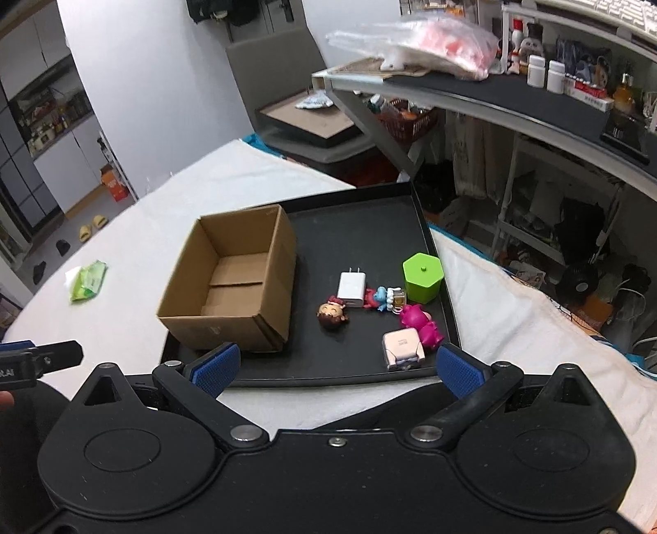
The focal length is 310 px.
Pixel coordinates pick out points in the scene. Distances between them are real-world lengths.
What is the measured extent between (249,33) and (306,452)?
181.7cm

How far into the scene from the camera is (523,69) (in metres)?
0.422

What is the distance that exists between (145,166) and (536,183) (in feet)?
6.182

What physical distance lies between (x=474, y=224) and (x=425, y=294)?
76.7 centimetres

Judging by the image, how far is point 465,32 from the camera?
387mm

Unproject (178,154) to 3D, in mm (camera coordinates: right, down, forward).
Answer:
(-948, -700, 1561)

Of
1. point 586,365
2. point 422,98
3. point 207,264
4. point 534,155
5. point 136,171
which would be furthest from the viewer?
point 136,171

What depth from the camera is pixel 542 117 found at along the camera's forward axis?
0.282 metres

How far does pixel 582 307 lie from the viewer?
610mm

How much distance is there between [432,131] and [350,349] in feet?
2.336

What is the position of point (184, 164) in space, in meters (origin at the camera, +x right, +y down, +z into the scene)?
(-0.926, -0.652, 1.617)

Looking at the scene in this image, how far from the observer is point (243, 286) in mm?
470

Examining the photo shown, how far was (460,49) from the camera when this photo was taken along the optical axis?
0.410 metres

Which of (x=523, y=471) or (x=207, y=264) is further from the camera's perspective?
(x=207, y=264)

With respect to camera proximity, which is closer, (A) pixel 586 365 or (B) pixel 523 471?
(B) pixel 523 471

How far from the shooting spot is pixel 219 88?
1513mm

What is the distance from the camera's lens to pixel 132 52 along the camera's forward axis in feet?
3.402

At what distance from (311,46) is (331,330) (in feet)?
3.720

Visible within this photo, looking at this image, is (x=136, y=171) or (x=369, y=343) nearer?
(x=369, y=343)

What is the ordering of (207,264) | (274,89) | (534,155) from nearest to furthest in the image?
1. (207,264)
2. (534,155)
3. (274,89)

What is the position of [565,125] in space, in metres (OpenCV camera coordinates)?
(0.279, -0.178, 0.265)

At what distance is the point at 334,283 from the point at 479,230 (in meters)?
0.785

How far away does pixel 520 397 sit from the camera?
77mm
